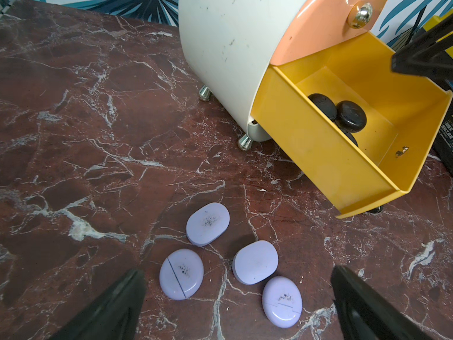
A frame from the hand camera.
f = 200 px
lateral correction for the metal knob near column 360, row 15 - right
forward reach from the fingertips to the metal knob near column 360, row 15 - 18.3 cm
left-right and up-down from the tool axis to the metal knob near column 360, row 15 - 12.6 cm right; 12.4 cm up
